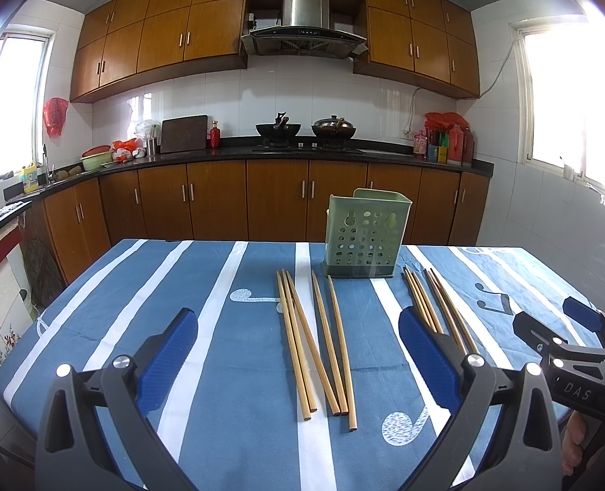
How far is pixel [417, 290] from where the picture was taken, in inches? Approximately 15.0 inches.
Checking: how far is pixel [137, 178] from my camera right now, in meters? Approximately 1.330 meters.
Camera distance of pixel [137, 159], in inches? Approximately 62.0 inches.
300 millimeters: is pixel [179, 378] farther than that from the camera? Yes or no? No.
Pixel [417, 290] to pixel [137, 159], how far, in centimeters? Approximately 211.7 centimeters.
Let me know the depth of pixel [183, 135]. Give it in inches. Approximately 66.7 inches.
